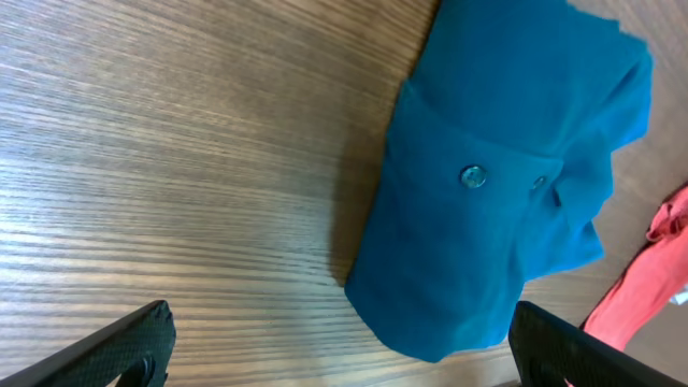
How much do the fingers need to go left or right to get in line with the blue fabric at pixel 524,101?
(A) 0.083m right
(B) 0.083m left
=> (A)
Along the gripper's axis, how far is the blue fabric at pixel 524,101 ahead of the jaws?
(A) 0.030m
(B) 0.053m
(C) 0.092m
=> (C)
Teleop question: on the wrist feed, do I drive up or down to aim at the blue fabric at pixel 524,101?
(A) down
(B) up
=> (B)
